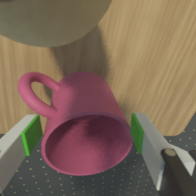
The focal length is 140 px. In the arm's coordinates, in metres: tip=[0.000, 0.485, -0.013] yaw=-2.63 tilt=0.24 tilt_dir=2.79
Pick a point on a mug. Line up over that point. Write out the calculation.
Mug: at (81, 134)
Where the gripper would land: (80, 83)
Error right in the picture: about -0.005 m
Error up in the picture: about -0.064 m
Picture right, in the arm's axes = (cos(yaw), sin(yaw)) = (cos(-2.63), sin(-2.63)) = (-0.872, -0.490)
Picture up, in the arm's axes = (-sin(yaw), cos(yaw)) = (0.490, -0.872)
Move = error right * picture right + error up * picture up = -0.005 * (-0.872, -0.490) + (-0.064) * (0.490, -0.872) = (-0.027, 0.058) m
Target = tip + move = (0.000, 0.485) + (-0.027, 0.058) = (-0.027, 0.543) m
Distance to move = sqrt((-0.027)^2 + 0.058^2) = 0.064 m
Lined up to begin with (within 0.02 m)? 0.064 >= 0.02, so no
